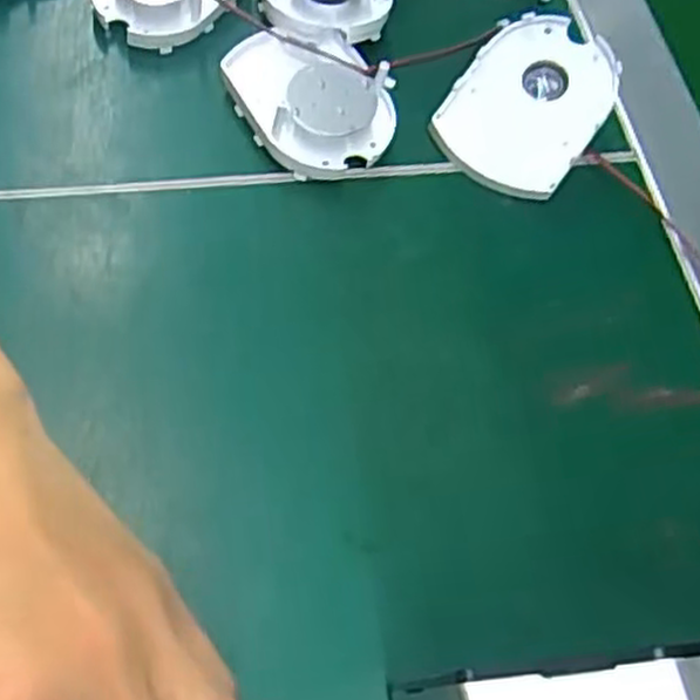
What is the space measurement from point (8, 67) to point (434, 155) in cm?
20.1

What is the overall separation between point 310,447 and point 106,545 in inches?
4.13

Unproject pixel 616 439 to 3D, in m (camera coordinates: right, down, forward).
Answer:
(0.098, 0.032, 0.361)

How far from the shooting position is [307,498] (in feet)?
1.07

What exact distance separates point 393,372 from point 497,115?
126 millimetres

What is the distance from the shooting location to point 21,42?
0.39 m

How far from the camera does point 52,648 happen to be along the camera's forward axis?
206 millimetres

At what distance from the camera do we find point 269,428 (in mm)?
331

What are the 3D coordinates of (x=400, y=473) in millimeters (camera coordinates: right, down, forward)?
(16, 45, 339)

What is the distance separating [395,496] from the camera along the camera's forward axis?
33.5 cm

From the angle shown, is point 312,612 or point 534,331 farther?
point 534,331

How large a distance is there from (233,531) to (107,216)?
13.8 centimetres

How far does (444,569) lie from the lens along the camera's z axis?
0.33 metres

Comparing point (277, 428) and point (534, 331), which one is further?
point (534, 331)

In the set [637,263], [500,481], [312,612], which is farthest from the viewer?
[637,263]

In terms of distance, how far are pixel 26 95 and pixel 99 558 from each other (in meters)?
0.23

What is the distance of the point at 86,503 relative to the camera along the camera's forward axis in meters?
0.25

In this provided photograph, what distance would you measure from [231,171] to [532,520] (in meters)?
0.18

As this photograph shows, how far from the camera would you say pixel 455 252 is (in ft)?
1.23

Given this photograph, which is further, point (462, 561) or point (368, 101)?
point (368, 101)

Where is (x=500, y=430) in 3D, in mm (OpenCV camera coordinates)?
(55, 30, 356)

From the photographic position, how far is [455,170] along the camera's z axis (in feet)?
1.28

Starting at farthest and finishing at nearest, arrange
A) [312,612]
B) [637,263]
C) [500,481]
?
[637,263], [500,481], [312,612]
